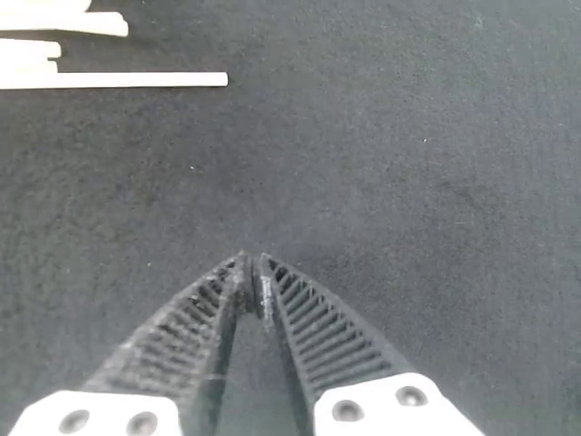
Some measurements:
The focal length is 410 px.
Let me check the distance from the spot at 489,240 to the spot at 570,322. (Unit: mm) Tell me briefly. Just about 56 mm.
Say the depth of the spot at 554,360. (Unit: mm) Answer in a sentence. That's 192 mm.
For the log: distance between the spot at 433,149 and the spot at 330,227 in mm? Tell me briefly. 69 mm or so.
